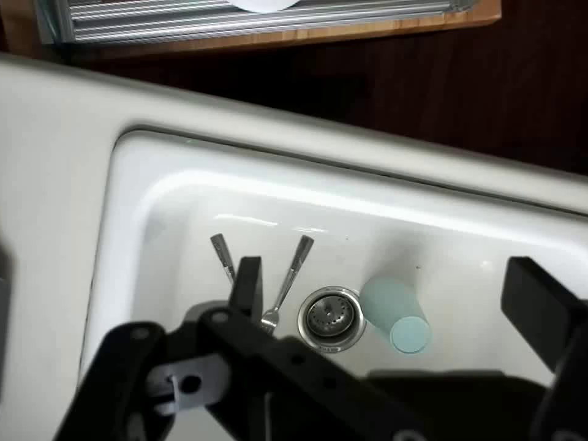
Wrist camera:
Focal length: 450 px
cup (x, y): column 391, row 309
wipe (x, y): Not in the image.
